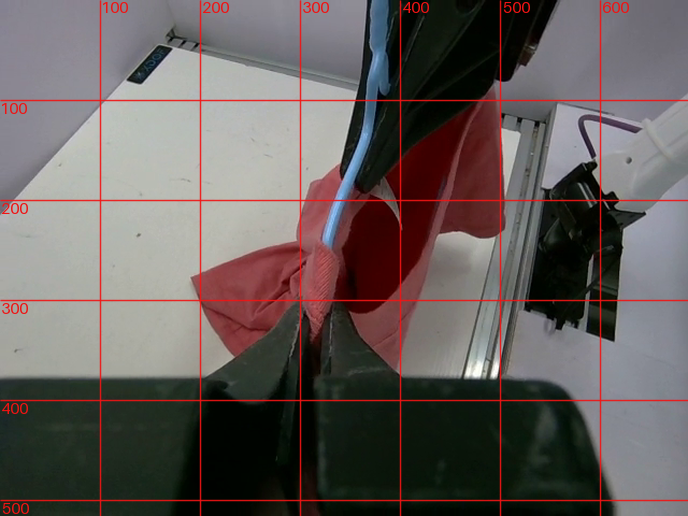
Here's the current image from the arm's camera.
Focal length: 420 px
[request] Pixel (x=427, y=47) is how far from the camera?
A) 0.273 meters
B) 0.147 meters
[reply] B
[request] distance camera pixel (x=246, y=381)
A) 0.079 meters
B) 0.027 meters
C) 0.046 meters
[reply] A
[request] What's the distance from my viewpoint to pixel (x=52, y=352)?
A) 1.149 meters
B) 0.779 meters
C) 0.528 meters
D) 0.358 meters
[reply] C
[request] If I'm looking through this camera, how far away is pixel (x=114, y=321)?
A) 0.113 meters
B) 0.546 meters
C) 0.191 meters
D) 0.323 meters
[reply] B
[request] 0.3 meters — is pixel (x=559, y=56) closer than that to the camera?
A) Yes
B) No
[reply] B
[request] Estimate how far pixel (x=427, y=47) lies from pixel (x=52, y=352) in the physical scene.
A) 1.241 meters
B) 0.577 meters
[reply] B
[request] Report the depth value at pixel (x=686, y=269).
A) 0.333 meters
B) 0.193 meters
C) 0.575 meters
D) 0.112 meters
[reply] C
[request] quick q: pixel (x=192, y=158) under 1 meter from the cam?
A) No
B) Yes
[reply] B
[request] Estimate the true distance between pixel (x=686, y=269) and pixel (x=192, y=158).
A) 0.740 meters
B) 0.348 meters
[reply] A
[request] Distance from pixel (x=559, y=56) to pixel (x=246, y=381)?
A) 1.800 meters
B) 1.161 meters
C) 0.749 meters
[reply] C
